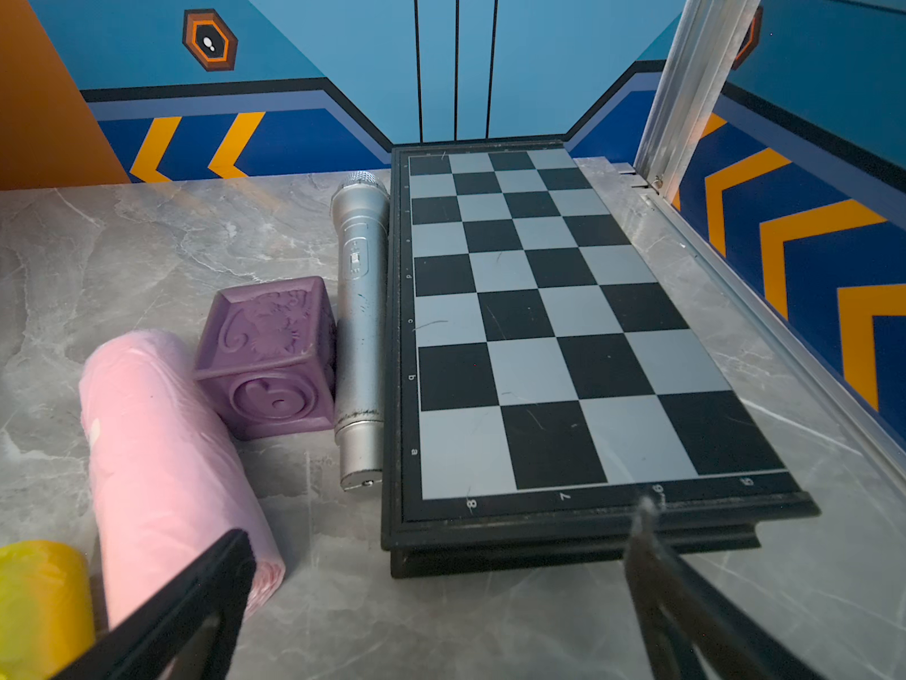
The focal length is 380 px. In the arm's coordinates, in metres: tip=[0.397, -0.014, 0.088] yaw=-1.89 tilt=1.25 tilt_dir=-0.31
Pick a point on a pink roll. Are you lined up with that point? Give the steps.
Pink roll: at (172, 494)
Going straight down, the gripper lands at: (442, 621)
Offset right in the image: about -0.097 m
Offset up in the image: about 0.027 m
Image right, in the arm's axes = (cos(yaw), sin(yaw)) = (cos(-1.89), sin(-1.89)) = (-0.314, -0.949)
Image up, in the arm's axes = (-sin(yaw), cos(yaw)) = (0.949, -0.314)
Move = offset right * image right + offset up * image up = -0.097 * (-0.314, -0.949) + 0.027 * (0.949, -0.314) = (0.056, 0.084) m
Goal = tip + move = (0.397, -0.014) + (0.056, 0.084) = (0.453, 0.070) m
Length of the move = sqrt(0.056^2 + 0.084^2) = 0.101 m
Lined up (within 0.02 m)? 0.101 >= 0.02, so no
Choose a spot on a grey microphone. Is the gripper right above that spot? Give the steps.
Grey microphone: at (362, 199)
Going straight down, the gripper lands at: (442, 621)
Offset right in the image: about -0.059 m
Offset up in the image: about 0.233 m
Image right, in the arm's axes = (cos(yaw), sin(yaw)) = (cos(-1.89), sin(-1.89)) = (-0.314, -0.949)
Image up, in the arm's axes = (-sin(yaw), cos(yaw)) = (0.949, -0.314)
Move = offset right * image right + offset up * image up = -0.059 * (-0.314, -0.949) + 0.233 * (0.949, -0.314) = (0.240, -0.017) m
Goal = tip + move = (0.397, -0.014) + (0.240, -0.017) = (0.637, -0.031) m
Length of the move = sqrt(0.240^2 + (-0.017)^2) = 0.241 m
Lined up (within 0.02 m)? 0.241 >= 0.02, so no
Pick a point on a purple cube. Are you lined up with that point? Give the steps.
Purple cube: at (263, 364)
Going straight down, the gripper lands at: (442, 621)
Offset right in the image: about -0.080 m
Offset up in the image: about 0.079 m
Image right, in the arm's axes = (cos(yaw), sin(yaw)) = (cos(-1.89), sin(-1.89)) = (-0.314, -0.949)
Image up, in the arm's axes = (-sin(yaw), cos(yaw)) = (0.949, -0.314)
Move = offset right * image right + offset up * image up = -0.080 * (-0.314, -0.949) + 0.079 * (0.949, -0.314) = (0.100, 0.051) m
Goal = tip + move = (0.397, -0.014) + (0.100, 0.051) = (0.497, 0.037) m
Length of the move = sqrt(0.100^2 + 0.051^2) = 0.112 m
Lined up (within 0.02 m)? 0.112 >= 0.02, so no
